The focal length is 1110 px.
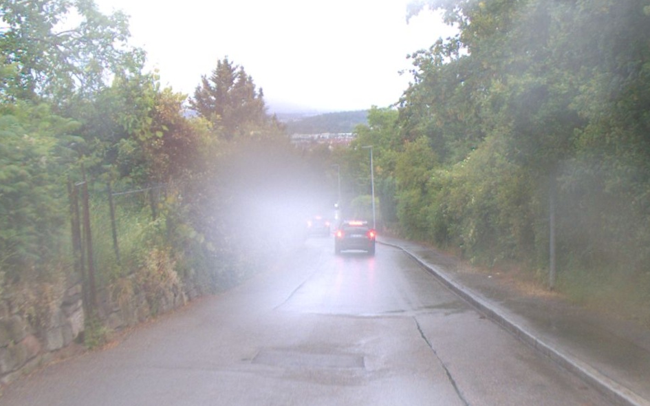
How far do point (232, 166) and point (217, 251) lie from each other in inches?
70.1

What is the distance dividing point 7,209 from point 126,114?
33.5ft

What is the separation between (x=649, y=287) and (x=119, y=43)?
10.9 metres

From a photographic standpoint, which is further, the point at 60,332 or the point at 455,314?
the point at 455,314

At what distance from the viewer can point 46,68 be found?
22.1 m

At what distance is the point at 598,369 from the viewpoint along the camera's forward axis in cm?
1059

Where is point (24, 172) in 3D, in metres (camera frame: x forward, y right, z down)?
(11.54, -3.03, -0.29)

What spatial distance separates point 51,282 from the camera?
38.9 feet

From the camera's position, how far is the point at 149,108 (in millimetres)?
21511

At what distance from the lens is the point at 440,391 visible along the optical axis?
9933 millimetres

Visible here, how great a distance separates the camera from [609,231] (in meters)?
19.7

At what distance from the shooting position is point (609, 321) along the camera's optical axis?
14373 mm

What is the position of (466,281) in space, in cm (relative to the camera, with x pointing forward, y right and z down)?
(2488, 320, 168)

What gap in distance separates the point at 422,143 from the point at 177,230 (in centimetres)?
3598

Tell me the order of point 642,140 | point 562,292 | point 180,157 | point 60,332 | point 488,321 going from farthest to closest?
point 180,157 → point 562,292 → point 488,321 → point 642,140 → point 60,332

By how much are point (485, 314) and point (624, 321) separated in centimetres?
383

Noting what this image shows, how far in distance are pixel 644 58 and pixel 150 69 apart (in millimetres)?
10739

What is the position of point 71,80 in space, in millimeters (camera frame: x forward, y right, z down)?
(20447, -4543, -2098)

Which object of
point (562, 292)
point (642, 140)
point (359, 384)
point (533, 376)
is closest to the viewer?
point (359, 384)

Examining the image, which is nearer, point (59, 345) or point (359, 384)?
point (359, 384)

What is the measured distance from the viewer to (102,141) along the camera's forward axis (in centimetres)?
2100

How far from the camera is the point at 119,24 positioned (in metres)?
22.2

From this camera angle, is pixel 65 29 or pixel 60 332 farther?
pixel 65 29
